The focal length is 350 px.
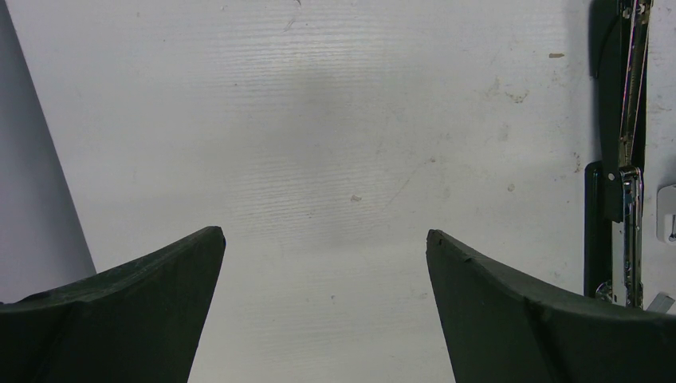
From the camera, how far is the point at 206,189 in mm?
281

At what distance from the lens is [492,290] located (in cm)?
8.6

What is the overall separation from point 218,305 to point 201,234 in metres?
0.214

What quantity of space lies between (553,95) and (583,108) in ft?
0.100

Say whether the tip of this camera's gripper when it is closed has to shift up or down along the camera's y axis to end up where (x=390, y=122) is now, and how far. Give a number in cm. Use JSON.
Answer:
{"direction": "up", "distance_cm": 7.5}

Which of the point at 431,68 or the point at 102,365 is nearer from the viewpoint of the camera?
the point at 102,365

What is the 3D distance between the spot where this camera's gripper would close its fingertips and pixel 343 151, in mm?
141

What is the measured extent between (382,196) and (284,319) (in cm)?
14.9

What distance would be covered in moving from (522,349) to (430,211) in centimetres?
23.5

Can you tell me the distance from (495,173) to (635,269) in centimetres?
15.0

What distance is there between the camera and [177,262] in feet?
0.349

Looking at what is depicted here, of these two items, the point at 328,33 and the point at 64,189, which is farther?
the point at 64,189

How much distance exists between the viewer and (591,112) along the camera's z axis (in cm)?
28.5

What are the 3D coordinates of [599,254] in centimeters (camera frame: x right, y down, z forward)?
(24.5, 5.5, 31.7)

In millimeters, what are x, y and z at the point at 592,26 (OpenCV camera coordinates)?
(197, -130, 261)

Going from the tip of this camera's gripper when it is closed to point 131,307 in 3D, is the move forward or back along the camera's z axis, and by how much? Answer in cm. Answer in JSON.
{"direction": "back", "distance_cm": 6.7}

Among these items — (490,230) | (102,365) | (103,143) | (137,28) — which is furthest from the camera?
(490,230)

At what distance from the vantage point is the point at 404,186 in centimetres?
29.3

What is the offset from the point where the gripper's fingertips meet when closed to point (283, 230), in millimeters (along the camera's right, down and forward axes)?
(-40, 13, 148)

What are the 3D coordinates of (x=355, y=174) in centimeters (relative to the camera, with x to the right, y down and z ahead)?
(1.6, -1.8, 28.7)

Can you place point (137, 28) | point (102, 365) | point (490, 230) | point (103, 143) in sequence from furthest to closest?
1. point (490, 230)
2. point (103, 143)
3. point (137, 28)
4. point (102, 365)

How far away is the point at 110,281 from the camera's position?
0.085 metres

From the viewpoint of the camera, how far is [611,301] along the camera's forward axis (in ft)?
1.071

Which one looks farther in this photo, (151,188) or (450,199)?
(450,199)

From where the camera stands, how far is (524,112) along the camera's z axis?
0.922 feet

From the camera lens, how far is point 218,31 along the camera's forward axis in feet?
0.807

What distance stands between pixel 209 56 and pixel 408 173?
179 mm
